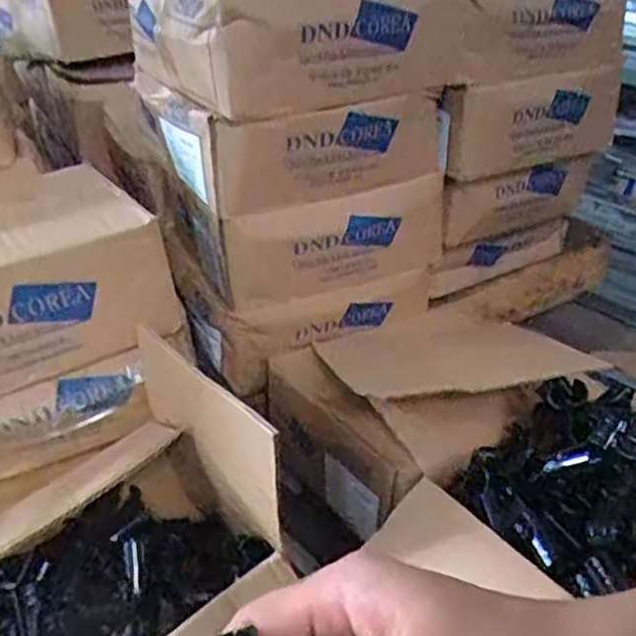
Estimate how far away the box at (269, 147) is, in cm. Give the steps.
Edges: (162, 141), (441, 163)
Actual size ≈ 37.8 cm
Apparent size = √((441 − 162)² + (163 − 141)²) = 280 px
Focal length ≈ 740 px
Distance = focal length × actual size / apparent size = 740 × 37.8 / 280 = 99.9 cm
